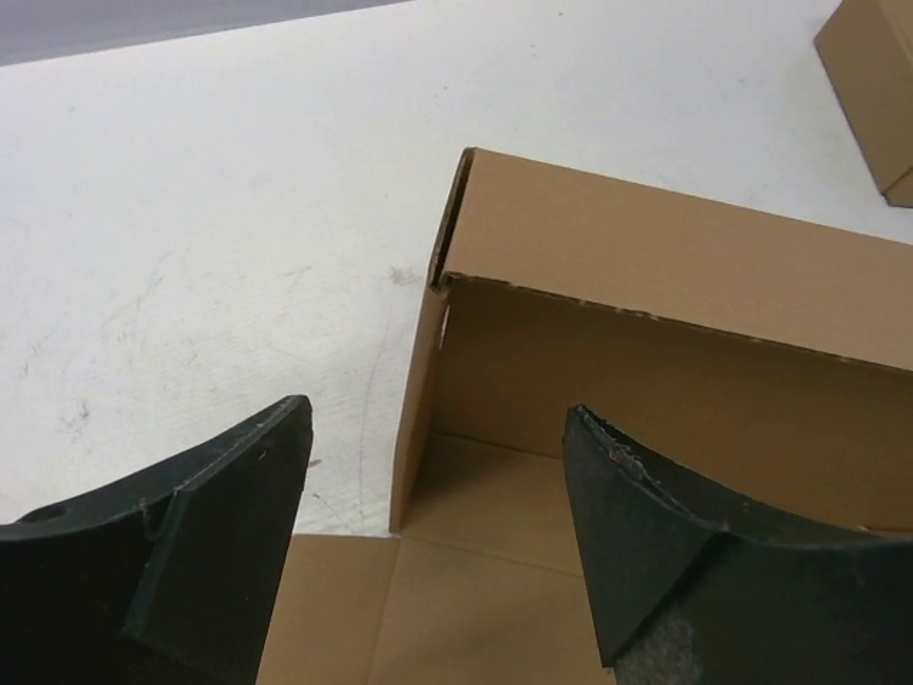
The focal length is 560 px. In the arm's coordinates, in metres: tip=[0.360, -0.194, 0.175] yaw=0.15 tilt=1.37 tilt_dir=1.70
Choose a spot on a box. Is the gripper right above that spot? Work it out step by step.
Box: pixel (739, 336)
Where the gripper would land: (412, 525)
Offset right in the image ≈ 0.074 m
Offset up in the image ≈ 0.015 m
Image right, in the arm's axes = (cos(yaw), sin(yaw)) = (cos(0.15), sin(0.15)) = (0.989, 0.149)
Image up, in the arm's axes = (-sin(yaw), cos(yaw)) = (-0.149, 0.989)
Move = offset right * image right + offset up * image up = 0.074 * (0.989, 0.149) + 0.015 * (-0.149, 0.989) = (0.071, 0.026) m
New position = tip + move = (0.360, -0.194) + (0.071, 0.026) = (0.431, -0.168) m
Distance to move = sqrt(0.071^2 + 0.026^2) = 0.076 m
Lined up (within 0.02 m)? 0.076 >= 0.02, so no
